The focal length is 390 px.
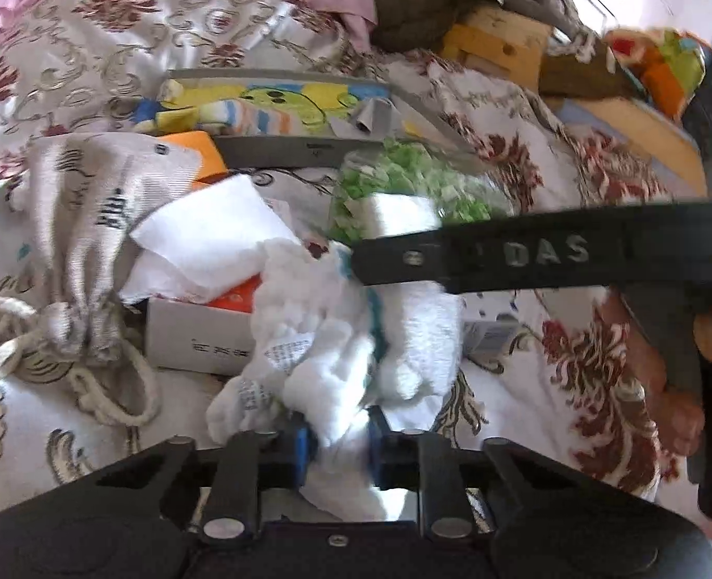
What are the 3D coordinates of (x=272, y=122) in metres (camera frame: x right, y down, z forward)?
(-0.083, -0.172, 0.366)

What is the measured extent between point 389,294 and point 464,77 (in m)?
0.576

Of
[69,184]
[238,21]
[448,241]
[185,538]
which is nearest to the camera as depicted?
[185,538]

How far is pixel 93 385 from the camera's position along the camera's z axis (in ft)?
0.449

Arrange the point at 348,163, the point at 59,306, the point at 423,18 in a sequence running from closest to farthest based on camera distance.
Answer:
the point at 59,306 < the point at 348,163 < the point at 423,18

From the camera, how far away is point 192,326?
0.157 metres

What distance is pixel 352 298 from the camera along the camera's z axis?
0.457 ft

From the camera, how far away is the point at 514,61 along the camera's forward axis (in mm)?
585

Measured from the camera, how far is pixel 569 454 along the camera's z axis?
0.198 metres

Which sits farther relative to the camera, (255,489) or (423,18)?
(423,18)

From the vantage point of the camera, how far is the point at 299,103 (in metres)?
0.488

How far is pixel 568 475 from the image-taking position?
0.071m

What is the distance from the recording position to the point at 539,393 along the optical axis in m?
0.231

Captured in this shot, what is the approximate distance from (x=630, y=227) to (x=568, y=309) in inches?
9.89

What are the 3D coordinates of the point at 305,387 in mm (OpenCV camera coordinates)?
(-16, 31, 120)

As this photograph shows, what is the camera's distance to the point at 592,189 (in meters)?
0.383

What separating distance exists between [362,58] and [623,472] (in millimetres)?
763

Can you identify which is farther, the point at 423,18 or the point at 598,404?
the point at 423,18

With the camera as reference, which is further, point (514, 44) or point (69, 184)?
point (514, 44)

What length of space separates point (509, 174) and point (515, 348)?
27.7 cm

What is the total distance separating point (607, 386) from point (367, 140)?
29.3 centimetres

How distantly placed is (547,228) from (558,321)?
0.747 feet

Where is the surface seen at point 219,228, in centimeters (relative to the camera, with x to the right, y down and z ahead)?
(-6.7, -3.1, 18.2)
